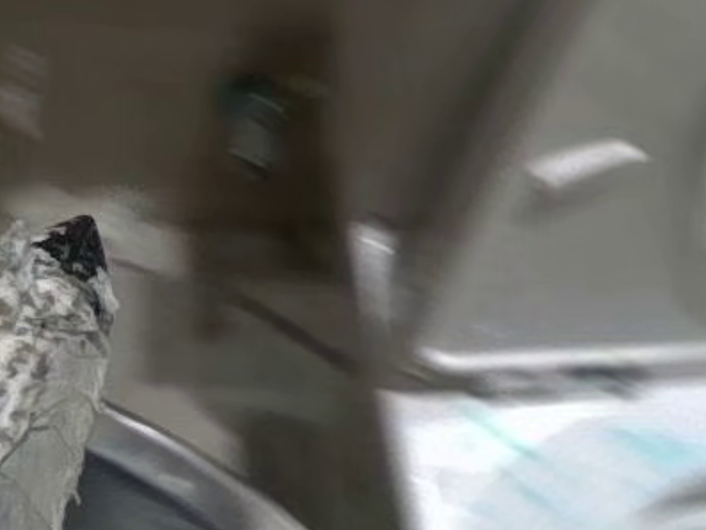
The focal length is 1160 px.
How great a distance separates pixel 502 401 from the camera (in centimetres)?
61.4

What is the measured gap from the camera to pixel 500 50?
0.457m

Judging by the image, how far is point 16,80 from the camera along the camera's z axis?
2.968 ft

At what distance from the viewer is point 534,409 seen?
618 mm

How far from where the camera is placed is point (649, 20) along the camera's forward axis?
42.2cm

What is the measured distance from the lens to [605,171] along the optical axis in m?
0.483

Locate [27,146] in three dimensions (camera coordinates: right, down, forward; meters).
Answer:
(-0.263, -0.096, 0.971)

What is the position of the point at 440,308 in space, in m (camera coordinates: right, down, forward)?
(0.042, 0.020, 0.542)

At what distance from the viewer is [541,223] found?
0.503m

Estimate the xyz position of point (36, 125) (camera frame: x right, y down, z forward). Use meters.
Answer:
(-0.250, -0.111, 0.951)

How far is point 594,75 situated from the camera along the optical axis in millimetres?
440

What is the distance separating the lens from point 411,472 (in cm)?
58.5
